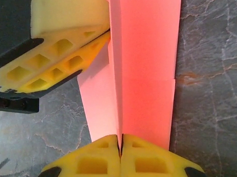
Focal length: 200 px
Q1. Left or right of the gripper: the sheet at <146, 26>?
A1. Right

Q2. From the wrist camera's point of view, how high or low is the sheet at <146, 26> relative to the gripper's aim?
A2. Up by 4.6 centimeters

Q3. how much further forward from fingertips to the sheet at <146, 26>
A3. 4.4 centimeters

